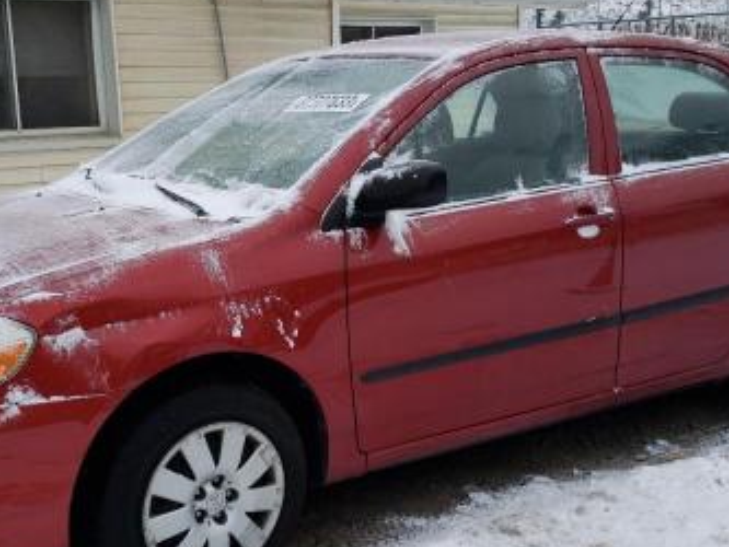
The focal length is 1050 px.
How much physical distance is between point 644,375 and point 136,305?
214cm

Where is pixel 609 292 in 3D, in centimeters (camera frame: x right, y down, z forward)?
(91, 7, 394)

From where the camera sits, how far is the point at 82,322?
288cm

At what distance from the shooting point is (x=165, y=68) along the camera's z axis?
821cm

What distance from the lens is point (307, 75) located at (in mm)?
4154

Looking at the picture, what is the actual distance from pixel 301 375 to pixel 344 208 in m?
0.55

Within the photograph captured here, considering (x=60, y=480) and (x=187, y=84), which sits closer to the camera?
(x=60, y=480)

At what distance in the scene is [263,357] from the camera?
3172mm

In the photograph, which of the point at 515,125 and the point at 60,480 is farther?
the point at 515,125

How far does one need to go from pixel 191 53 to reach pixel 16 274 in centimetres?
562

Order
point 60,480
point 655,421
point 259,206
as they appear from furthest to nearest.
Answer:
point 655,421 → point 259,206 → point 60,480

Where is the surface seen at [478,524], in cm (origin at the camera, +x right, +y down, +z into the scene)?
(40, 89, 372)

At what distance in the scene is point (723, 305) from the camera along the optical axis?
4318 mm

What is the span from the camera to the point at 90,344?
2.87 meters

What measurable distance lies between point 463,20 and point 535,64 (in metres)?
9.27

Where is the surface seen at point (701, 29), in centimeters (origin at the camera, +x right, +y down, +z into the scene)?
(1001, -723, 3203)

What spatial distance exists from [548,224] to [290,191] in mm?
977

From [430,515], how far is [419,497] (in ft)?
0.59

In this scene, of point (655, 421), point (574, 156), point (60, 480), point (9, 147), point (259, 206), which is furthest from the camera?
point (9, 147)

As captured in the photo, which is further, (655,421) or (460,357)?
(655,421)

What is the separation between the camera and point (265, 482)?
10.5ft

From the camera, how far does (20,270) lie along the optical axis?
3.03 m

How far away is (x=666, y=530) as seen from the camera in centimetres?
361
